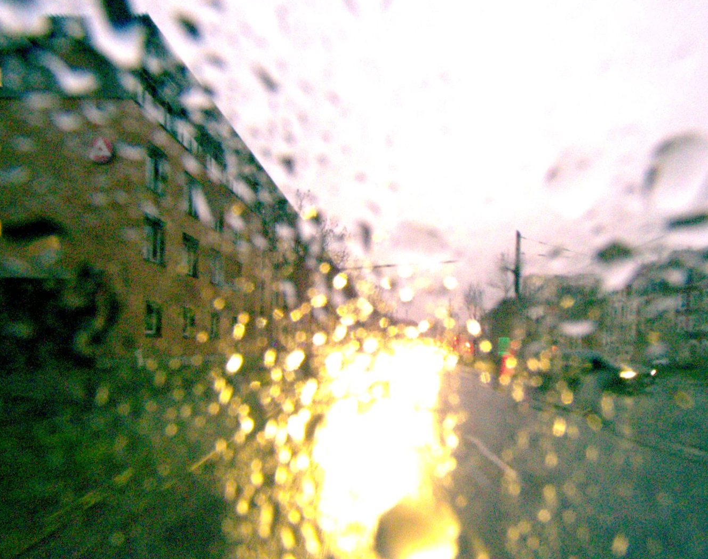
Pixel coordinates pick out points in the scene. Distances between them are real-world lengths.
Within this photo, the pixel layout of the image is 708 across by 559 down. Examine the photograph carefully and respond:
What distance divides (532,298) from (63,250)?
68.8 feet

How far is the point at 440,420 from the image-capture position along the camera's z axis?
33.7ft

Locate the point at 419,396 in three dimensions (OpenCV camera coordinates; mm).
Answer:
(2088, 3761, 15099)

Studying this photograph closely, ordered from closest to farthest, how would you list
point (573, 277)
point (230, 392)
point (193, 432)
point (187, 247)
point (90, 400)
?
point (193, 432) → point (90, 400) → point (230, 392) → point (573, 277) → point (187, 247)

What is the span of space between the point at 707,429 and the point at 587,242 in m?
14.8

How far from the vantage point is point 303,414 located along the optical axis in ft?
37.0

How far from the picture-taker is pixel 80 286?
66.8ft

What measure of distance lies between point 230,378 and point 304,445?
39.0 ft

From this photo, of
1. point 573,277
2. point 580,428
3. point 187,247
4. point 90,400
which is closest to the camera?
point 580,428

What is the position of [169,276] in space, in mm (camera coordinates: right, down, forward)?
(-8754, -1, 23763)

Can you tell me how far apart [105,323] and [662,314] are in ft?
246

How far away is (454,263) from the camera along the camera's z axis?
24.3 metres

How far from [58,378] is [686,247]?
9043 cm

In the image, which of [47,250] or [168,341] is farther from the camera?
[168,341]

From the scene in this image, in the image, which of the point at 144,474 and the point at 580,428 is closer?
the point at 144,474

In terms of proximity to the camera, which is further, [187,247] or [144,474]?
[187,247]

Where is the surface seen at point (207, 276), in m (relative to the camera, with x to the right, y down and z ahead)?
(-8.29, -0.02, 28.18)

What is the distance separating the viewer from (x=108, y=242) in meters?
20.5

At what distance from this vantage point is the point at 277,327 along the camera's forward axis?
44.6 metres

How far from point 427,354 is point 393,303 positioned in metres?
21.5

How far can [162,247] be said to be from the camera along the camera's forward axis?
23.8 meters

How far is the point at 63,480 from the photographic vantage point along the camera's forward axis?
470cm

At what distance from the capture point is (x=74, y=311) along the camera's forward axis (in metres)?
20.8
